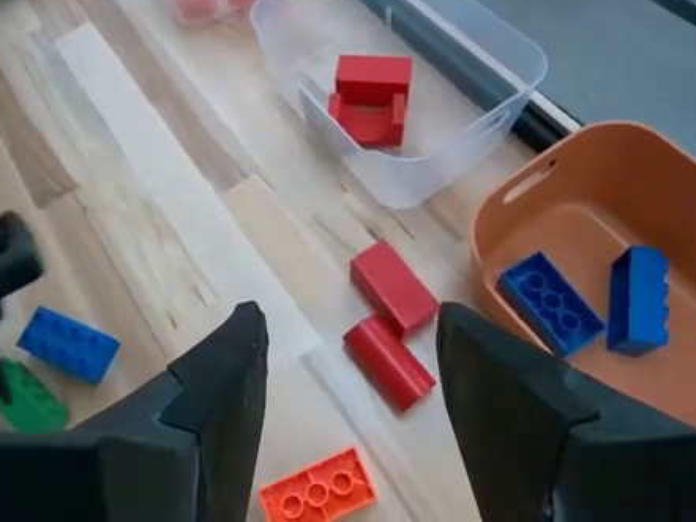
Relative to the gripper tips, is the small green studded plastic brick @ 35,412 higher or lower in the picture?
Lower.
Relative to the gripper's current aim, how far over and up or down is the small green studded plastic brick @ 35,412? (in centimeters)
Left: 18.2 cm, down: 16.3 cm.
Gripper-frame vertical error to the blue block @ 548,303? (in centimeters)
Down: 9.5 cm.
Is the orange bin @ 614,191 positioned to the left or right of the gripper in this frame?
Right.
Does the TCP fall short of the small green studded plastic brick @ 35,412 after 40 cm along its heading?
No.
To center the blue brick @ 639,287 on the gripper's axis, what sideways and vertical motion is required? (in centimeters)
Right: 20.4 cm, down: 8.2 cm.
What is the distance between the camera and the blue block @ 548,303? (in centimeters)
32.5 cm.
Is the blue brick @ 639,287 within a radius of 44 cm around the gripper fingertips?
Yes.
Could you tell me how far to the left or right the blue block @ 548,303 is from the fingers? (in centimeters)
Right: 14.9 cm.
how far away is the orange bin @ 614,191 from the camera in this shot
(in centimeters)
35.5 cm.
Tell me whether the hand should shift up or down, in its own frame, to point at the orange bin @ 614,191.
Down.
